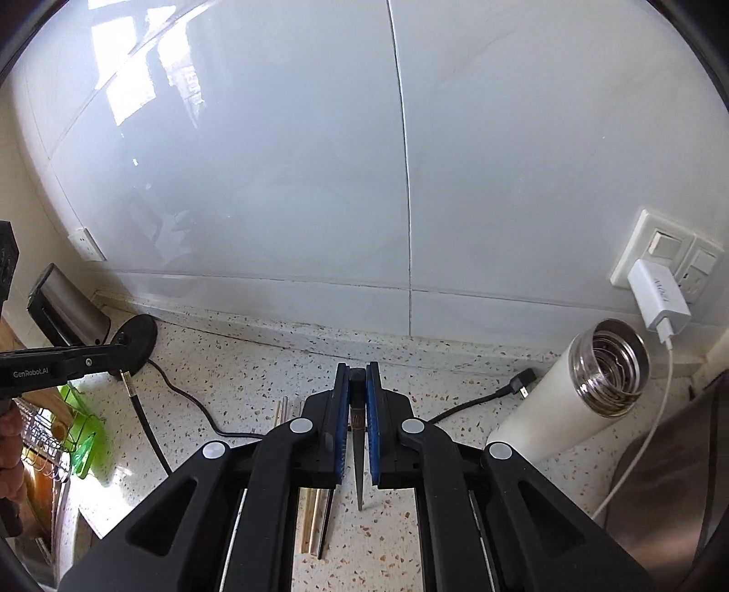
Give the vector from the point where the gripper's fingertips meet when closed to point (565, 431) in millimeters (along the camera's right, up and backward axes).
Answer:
(136, -47, -6)

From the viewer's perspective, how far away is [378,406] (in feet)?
0.30

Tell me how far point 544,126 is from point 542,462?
337 mm

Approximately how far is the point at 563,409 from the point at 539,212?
14.1cm

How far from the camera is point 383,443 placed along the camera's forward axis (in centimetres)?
7.6

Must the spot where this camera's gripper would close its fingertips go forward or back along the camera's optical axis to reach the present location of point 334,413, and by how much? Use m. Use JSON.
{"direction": "back", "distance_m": 0.041}

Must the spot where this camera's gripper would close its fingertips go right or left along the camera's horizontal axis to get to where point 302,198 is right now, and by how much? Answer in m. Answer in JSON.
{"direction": "left", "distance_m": 0.048}

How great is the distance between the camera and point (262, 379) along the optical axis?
14.72 inches

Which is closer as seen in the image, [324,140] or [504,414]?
[324,140]

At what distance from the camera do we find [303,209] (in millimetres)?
229

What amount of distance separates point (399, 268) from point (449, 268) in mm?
45

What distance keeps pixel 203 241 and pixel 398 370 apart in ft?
0.96

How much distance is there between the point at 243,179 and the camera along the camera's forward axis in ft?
0.70

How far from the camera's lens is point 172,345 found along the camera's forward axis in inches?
17.22

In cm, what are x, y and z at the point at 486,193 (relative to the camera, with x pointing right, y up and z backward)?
(9.2, 8.1, -17.6)

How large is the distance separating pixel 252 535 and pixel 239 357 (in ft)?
1.31

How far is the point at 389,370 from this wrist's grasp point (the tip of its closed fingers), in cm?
23.9

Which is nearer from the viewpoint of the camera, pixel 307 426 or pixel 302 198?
pixel 307 426

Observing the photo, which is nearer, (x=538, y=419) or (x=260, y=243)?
(x=538, y=419)

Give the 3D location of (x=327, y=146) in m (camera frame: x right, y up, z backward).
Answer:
(-0.023, 0.114, -0.179)

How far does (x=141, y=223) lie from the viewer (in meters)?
0.29

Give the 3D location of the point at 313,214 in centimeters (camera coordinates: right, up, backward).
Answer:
(-3.9, 7.8, -23.0)

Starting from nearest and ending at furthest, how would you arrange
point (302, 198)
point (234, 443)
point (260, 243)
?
point (302, 198) < point (260, 243) < point (234, 443)

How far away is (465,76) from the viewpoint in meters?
0.12

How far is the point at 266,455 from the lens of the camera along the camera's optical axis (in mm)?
66

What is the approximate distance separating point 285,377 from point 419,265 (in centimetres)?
24.2

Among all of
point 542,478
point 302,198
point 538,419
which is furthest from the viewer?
point 302,198
